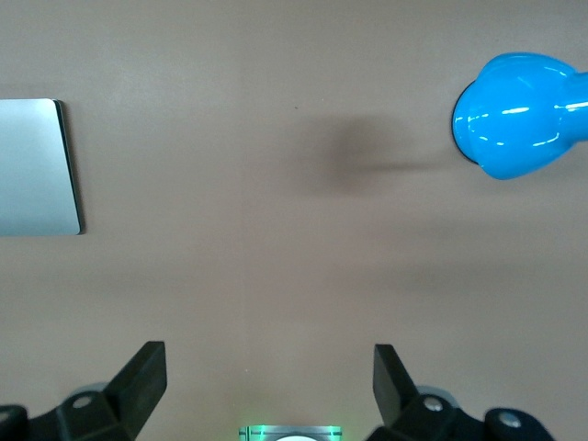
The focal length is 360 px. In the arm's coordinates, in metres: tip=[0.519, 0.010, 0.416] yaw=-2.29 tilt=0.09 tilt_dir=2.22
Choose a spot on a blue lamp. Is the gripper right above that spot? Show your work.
Blue lamp: pixel (521, 115)
Spot straight below the gripper: (291, 206)
Offset right in the image: about 0.203 m
Offset up in the image: about 0.118 m
Image right, in the arm's axes = (cos(yaw), sin(yaw)) = (cos(-2.29), sin(-2.29)) = (-0.659, -0.752)
Image up, in the arm's axes = (-sin(yaw), cos(yaw)) = (0.752, -0.659)
Move = offset right * image right + offset up * image up = 0.203 * (-0.659, -0.752) + 0.118 * (0.752, -0.659) = (-0.045, -0.230) m
Target = tip + move = (0.519, 0.010) + (-0.045, -0.230) = (0.474, -0.220) m
Length of the move = sqrt((-0.045)^2 + (-0.230)^2) = 0.234 m
Lined up (within 0.02 m)? 0.234 >= 0.02, so no
